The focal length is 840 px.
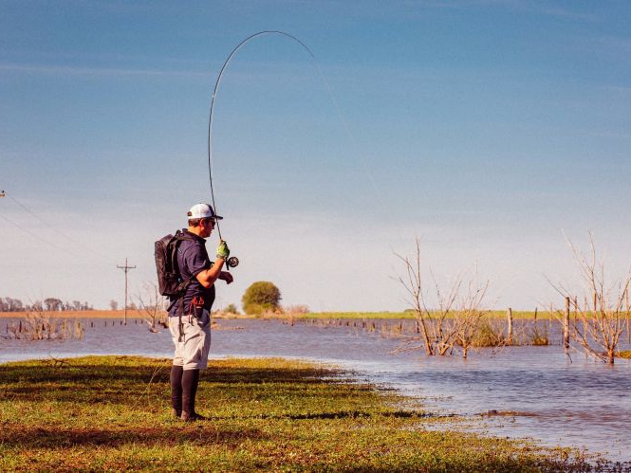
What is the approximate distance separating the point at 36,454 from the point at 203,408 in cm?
461

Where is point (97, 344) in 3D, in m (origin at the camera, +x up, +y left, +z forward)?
(-6.80, 13.72, 52.80)

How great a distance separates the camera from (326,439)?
31.6 ft

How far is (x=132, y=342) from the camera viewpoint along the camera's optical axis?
56289 millimetres

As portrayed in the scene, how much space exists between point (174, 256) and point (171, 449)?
2.54m

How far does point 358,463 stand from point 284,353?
32.1 metres

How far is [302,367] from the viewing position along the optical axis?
86.7 ft

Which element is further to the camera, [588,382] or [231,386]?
[588,382]

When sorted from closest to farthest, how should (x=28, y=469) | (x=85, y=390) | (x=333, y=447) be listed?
(x=28, y=469) < (x=333, y=447) < (x=85, y=390)

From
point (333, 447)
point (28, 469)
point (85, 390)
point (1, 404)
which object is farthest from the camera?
point (85, 390)

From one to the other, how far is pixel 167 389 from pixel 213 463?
28.4 feet

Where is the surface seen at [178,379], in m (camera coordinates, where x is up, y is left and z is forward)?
(-1.78, 1.69, 10.40)

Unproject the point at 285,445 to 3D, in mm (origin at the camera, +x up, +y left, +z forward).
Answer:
(-2253, 326, 9010)

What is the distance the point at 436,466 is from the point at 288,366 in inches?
728

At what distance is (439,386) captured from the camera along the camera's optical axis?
20.0 m

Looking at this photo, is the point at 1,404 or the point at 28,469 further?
the point at 1,404

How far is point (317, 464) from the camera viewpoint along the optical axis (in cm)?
801

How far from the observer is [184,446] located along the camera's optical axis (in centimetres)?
870

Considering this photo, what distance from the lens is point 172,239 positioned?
33.5ft

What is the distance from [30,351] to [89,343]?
13212 mm

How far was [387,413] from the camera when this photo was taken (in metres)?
13.0

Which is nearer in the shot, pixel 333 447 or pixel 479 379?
pixel 333 447

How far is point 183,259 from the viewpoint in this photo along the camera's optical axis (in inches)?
399
